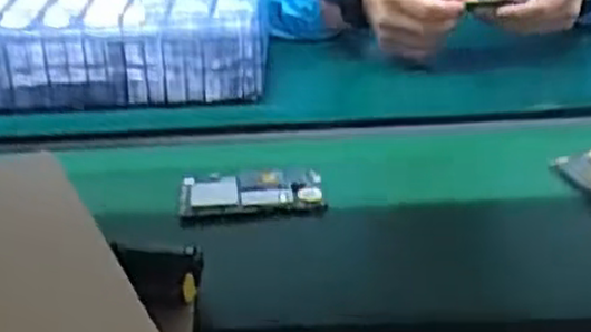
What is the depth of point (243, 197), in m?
0.747
